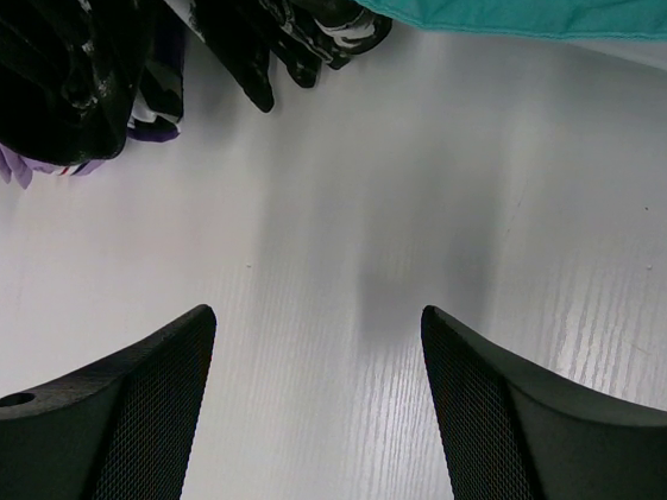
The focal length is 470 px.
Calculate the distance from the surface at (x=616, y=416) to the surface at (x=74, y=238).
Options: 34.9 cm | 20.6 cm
34.9 cm
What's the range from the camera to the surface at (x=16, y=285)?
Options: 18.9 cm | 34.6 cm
34.6 cm
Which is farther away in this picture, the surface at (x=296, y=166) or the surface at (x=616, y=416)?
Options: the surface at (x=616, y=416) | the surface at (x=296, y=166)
the surface at (x=296, y=166)
